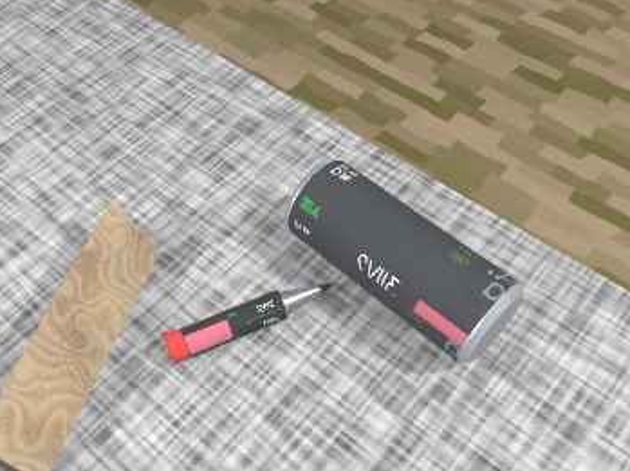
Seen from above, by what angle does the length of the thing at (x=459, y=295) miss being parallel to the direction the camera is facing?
48°
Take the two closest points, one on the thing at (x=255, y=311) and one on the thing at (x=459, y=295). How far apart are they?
0.009 metres
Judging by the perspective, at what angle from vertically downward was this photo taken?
36°
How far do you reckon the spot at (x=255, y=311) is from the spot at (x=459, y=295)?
0.111 metres
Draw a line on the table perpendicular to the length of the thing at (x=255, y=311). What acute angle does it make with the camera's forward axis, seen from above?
26°
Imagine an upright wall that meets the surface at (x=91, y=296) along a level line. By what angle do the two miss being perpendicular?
63°
